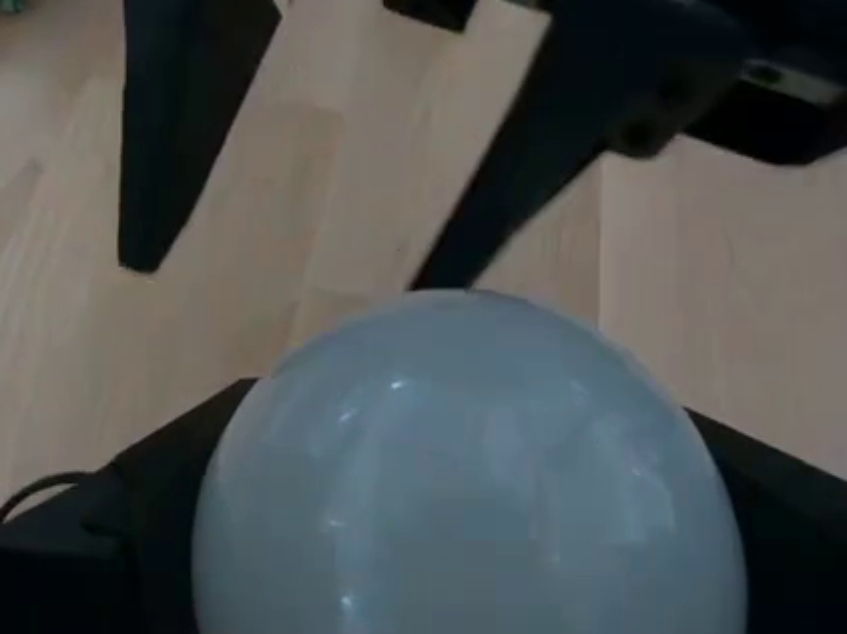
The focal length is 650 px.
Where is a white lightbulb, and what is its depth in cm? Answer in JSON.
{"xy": [462, 500], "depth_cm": 6.4}
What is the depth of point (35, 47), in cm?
32.3
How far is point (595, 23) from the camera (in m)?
0.092
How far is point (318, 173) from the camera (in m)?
0.300
